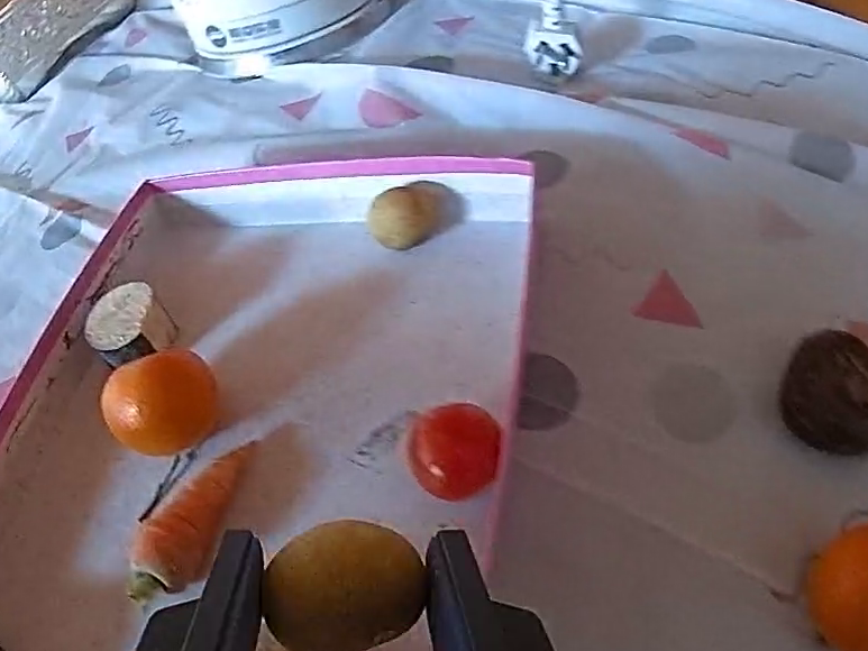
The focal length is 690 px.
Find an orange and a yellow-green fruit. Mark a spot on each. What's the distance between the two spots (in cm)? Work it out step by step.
Orange: pixel (161, 405), depth ≈ 22.2 cm
Yellow-green fruit: pixel (347, 583), depth ≈ 10.9 cm
Difference in the image plane ≈ 6.4 cm
Depth difference = 22.2 - 10.9 = 11.3 cm
Straight-line distance = √(difference in the image plane² + depth difference²) = √(6.4² + 11.3²) = 13.0 cm
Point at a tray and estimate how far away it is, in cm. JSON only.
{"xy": [329, 335], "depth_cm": 26.2}
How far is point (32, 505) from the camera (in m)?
0.249
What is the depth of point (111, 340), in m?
0.261
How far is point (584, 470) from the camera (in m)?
0.206
